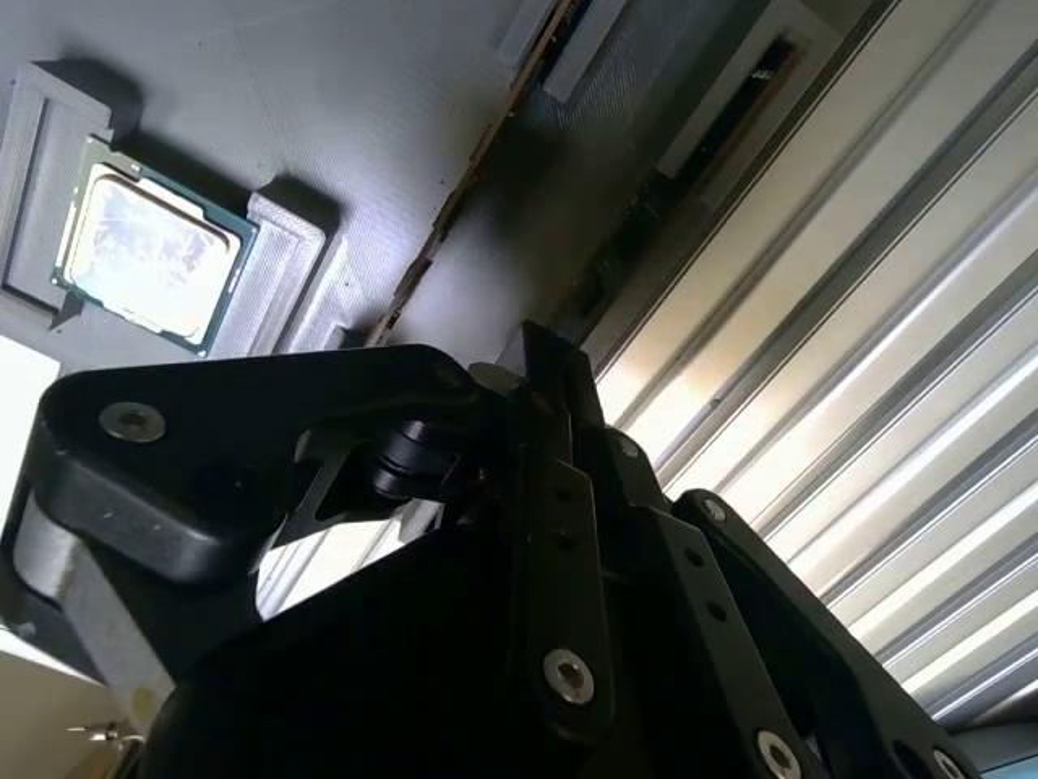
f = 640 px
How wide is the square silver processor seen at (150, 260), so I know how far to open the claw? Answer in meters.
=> 0.035 meters
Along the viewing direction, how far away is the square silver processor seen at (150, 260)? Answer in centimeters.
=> 13.9 centimeters
